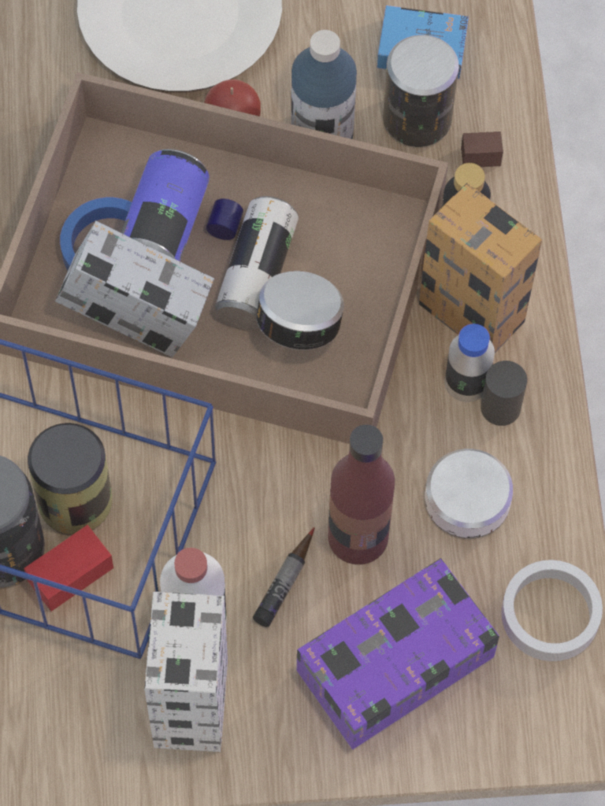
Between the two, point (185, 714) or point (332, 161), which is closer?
point (185, 714)

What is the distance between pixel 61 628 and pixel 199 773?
19.6 centimetres

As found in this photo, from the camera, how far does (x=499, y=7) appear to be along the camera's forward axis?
2.55 metres

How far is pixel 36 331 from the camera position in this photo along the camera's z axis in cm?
229.4

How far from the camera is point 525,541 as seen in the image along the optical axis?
2.28 meters

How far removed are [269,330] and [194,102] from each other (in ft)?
0.90

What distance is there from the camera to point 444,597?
2192mm

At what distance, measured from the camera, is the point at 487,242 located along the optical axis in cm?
222.7

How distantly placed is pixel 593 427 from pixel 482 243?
0.93 m

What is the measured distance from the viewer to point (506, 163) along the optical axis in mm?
2468

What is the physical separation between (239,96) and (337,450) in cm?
39.9

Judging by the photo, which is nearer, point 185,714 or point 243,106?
point 185,714

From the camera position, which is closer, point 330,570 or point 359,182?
point 330,570

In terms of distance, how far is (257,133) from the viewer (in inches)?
95.19

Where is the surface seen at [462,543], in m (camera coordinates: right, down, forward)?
(0.158, 0.138, 2.282)

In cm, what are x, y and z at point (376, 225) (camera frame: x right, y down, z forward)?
(7.8, -18.6, 243.1)

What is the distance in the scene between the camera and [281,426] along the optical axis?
233.4 cm
